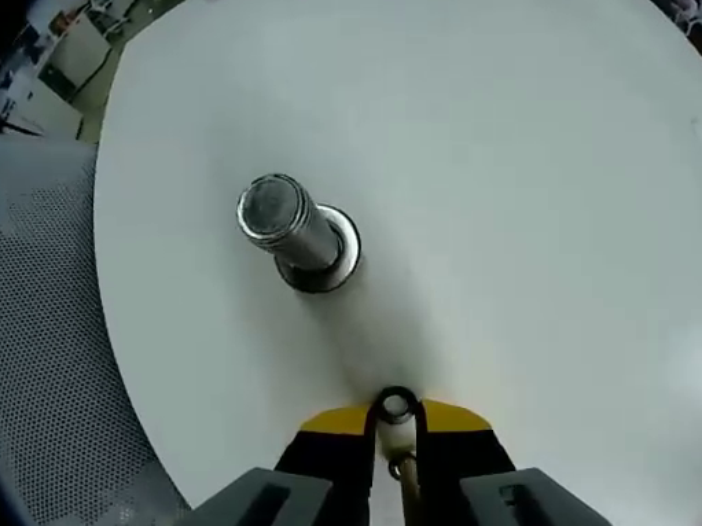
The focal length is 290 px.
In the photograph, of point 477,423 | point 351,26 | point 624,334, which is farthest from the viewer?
point 351,26

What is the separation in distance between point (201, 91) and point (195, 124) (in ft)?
0.112

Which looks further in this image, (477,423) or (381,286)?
(381,286)

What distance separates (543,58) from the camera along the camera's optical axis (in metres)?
0.146

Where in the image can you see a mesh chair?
[32, 357]

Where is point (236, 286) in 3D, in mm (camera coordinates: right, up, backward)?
(-57, -11, -138)

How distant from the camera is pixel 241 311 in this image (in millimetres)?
136

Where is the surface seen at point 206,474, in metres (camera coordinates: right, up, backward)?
(-0.091, -0.123, -0.124)

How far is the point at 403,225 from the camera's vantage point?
13.4 centimetres

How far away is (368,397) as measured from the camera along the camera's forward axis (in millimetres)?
123

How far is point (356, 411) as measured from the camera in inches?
3.82

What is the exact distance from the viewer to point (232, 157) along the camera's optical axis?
15.2 centimetres

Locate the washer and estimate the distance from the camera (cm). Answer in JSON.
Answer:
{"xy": [393, 405], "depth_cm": 11.9}

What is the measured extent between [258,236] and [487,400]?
122 mm

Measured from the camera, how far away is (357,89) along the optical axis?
0.495 feet

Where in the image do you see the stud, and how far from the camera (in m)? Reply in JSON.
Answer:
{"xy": [291, 227], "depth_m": 0.068}

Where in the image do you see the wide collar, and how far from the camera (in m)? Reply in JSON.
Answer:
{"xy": [334, 264], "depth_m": 0.116}

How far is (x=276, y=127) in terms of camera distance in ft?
0.498

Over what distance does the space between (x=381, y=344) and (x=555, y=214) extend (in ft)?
0.376

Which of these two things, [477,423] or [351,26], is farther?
[351,26]
